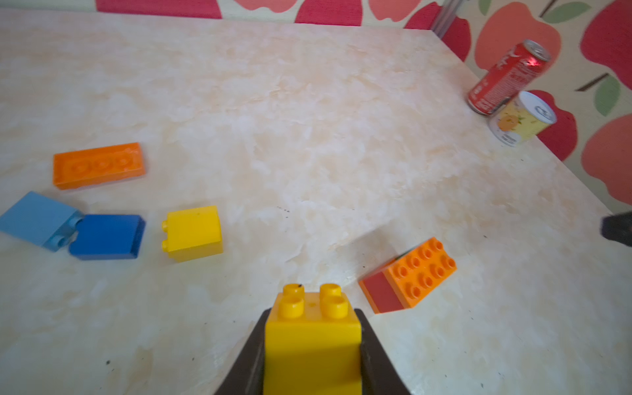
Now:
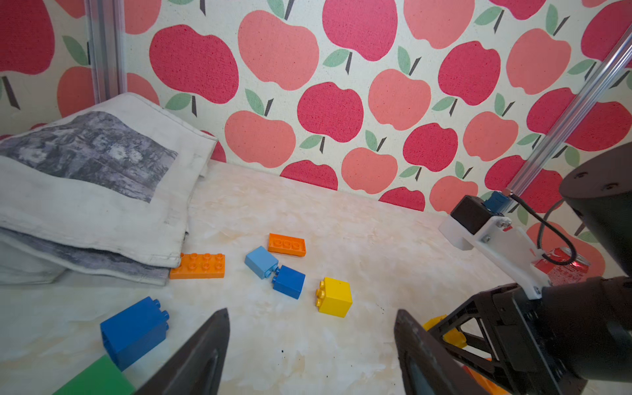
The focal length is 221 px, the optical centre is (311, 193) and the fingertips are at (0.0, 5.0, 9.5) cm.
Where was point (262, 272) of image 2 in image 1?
[43, 243]
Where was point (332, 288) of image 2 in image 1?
[180, 231]
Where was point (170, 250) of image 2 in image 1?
out of view
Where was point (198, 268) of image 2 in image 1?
out of view
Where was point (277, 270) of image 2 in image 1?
[77, 228]
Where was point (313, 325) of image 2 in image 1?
[167, 289]
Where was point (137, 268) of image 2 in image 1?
out of view
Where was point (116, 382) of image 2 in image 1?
out of view
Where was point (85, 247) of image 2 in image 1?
out of view
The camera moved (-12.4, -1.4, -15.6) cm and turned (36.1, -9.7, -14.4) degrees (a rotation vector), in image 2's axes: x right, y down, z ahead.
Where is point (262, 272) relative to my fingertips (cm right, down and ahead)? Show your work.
In image 1: (43, 243)
Lens distortion: small
Corrected for the turn = (43, 243) rotated by (-36.1, 9.7, 14.4) degrees = (45, 323)
Parallax in x = 45 - 262 = -217 px
Pixels from centre = 45 - 311 = -266 px
Depth = (focal length * move right - pixels from centre * move ahead) / parallax = (221 * (-12.4) - (-266) * (-15.6)) / (-217) = (-2740.4 - 4149.6) / (-217) = -6890 / (-217) = 31.8 cm
Right of the camera ~ -7.0 cm
Down from the camera ~ 10.7 cm
From the fingertips = (right, down, depth) - fingertips = (-7.0, 10.7, 31.8) - (0.0, 5.0, 9.5) = (-7.0, 5.7, 22.3) cm
Between the fingers? no
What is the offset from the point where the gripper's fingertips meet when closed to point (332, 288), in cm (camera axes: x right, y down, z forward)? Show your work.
In image 1: (180, 231)
Lens distortion: small
Corrected for the turn = (180, 231) rotated by (-36.1, 9.7, 14.4) degrees = (170, 359)
Parallax in x = 170 - 332 = -162 px
Pixels from centre = 170 - 311 = -141 px
Depth = (focal length * move right - pixels from centre * move ahead) / parallax = (221 * (-12.4) - (-141) * (-15.6)) / (-162) = (-2740.4 - 2199.6) / (-162) = -4940 / (-162) = 30.5 cm
Right of the camera ~ 2.9 cm
Down from the camera ~ 12.3 cm
From the fingertips = (right, down, depth) - fingertips = (2.9, 12.3, 30.5) - (0.0, 5.0, 9.5) = (2.9, 7.3, 21.0) cm
Between the fingers? no
